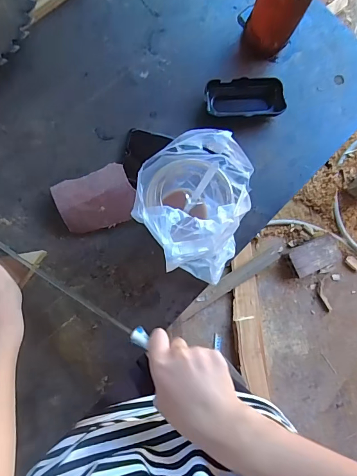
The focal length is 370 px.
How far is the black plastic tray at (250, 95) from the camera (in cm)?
50.6
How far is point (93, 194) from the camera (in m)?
0.455
